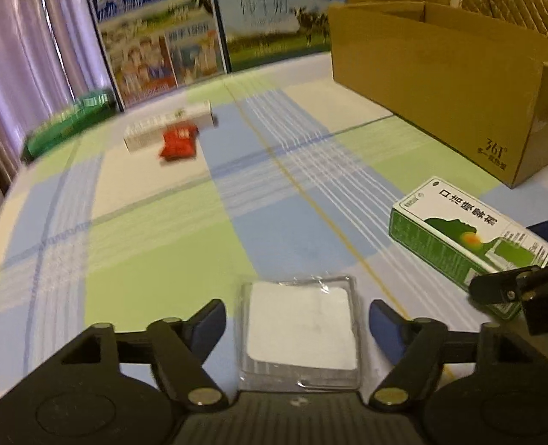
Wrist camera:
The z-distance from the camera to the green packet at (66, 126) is 0.47 metres.
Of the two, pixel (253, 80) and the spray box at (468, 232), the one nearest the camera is the spray box at (468, 232).
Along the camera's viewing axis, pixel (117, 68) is 0.47 metres out.
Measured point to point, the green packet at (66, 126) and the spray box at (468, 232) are 0.61 metres apart.
